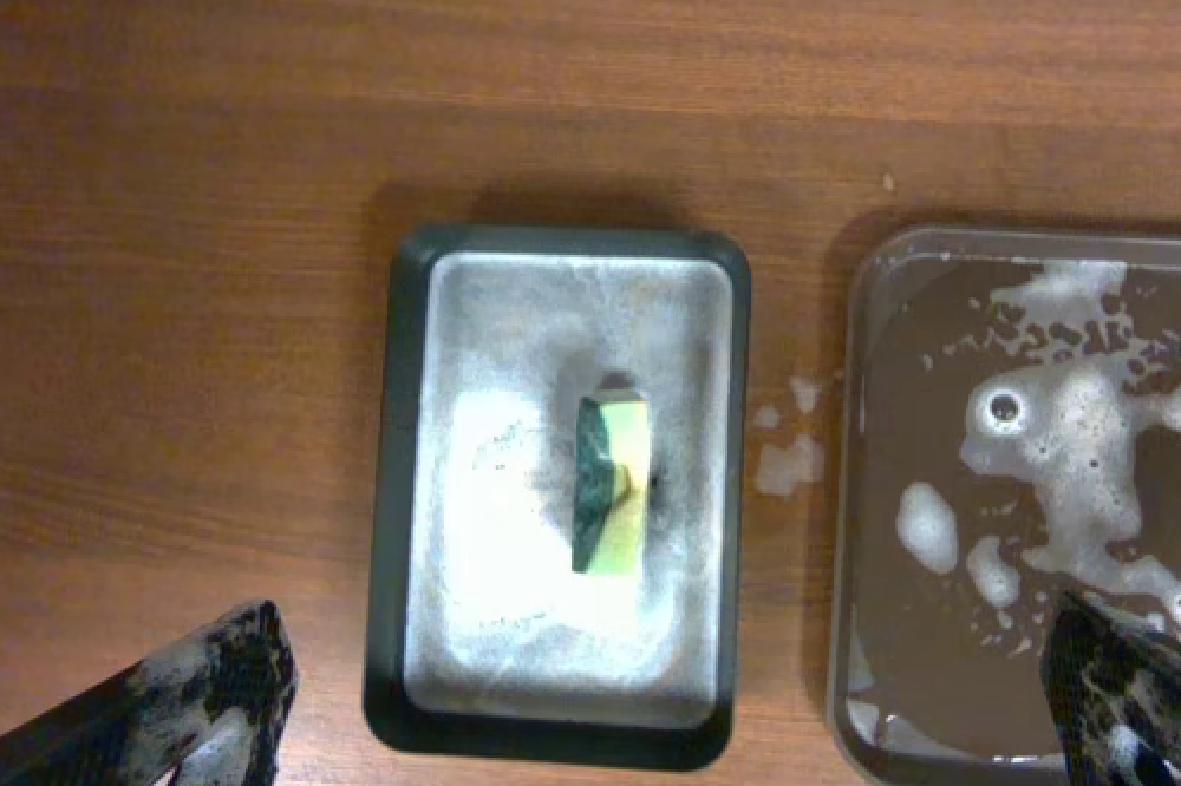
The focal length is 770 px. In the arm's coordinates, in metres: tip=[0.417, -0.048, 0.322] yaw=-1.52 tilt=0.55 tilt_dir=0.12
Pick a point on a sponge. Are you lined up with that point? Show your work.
Sponge: at (610, 515)
Going straight down, the gripper lands at: (693, 485)
Offset right in the image: about -0.041 m
Offset up in the image: about -0.013 m
Image right, in the arm's axes = (cos(yaw), sin(yaw)) = (cos(-1.52), sin(-1.52)) = (0.051, -0.999)
Image up, in the arm's axes = (-sin(yaw), cos(yaw)) = (0.999, 0.051)
Move = offset right * image right + offset up * image up = -0.041 * (0.051, -0.999) + (-0.013) * (0.999, 0.051) = (-0.015, 0.040) m
New position = tip + move = (0.417, -0.048) + (-0.015, 0.040) = (0.402, -0.008) m
Distance to move = sqrt((-0.015)^2 + 0.040^2) = 0.043 m
Lined up (within 0.02 m)? 0.043 >= 0.02, so no
